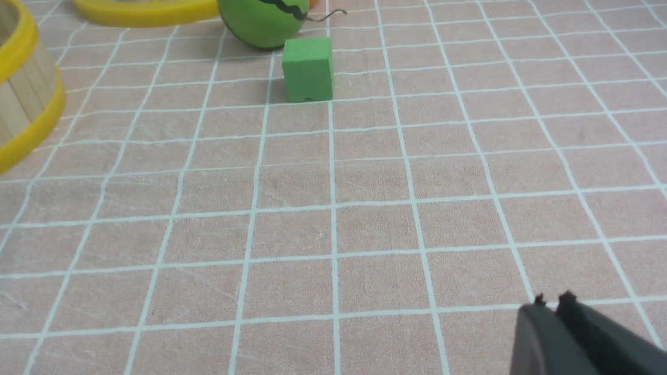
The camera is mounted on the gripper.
distance from camera to the small green cube in cm?
40.4 centimetres
Tell me if the small green cube would slide into a 1.6 centimetres opening without touching the sides. Answer yes or no.
No
